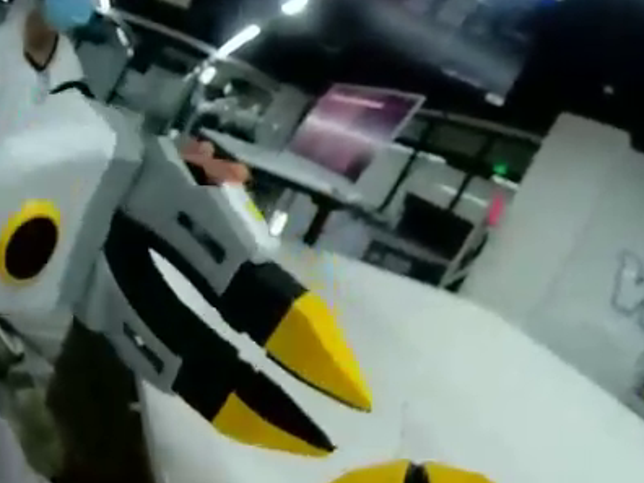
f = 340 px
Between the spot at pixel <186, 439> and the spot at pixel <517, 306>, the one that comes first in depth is the spot at pixel <186, 439>.
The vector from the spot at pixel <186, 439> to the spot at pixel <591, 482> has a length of 36.3 cm.
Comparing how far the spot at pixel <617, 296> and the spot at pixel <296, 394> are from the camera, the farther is the spot at pixel <617, 296>.
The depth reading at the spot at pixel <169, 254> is 11.6 cm.
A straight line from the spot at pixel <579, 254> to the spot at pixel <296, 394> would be 228.8 cm long.
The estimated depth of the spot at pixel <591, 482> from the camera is 19.4 cm.
